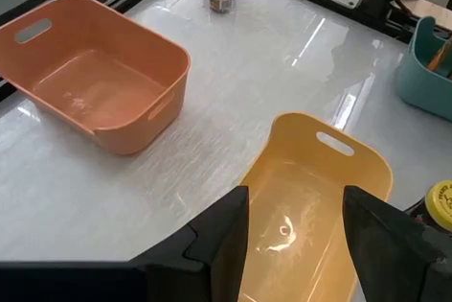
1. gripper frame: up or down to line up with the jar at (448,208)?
Down.
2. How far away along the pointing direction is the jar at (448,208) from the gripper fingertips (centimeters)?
15.1 centimeters.
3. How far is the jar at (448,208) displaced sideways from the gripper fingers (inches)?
6.0 inches to the right.
